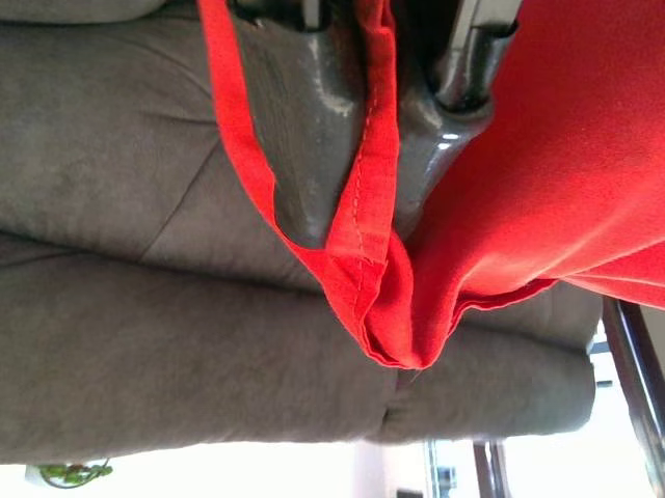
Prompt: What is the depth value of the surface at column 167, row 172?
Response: About 18.5 inches

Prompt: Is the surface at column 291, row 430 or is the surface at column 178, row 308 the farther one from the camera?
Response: The surface at column 291, row 430

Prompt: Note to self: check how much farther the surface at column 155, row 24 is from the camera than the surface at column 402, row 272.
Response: About 14.8 inches

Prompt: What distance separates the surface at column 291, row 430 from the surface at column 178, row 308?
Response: About 9.6 inches

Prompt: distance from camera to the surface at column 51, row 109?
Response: About 15.8 inches

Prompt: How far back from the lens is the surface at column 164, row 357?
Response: About 17.7 inches

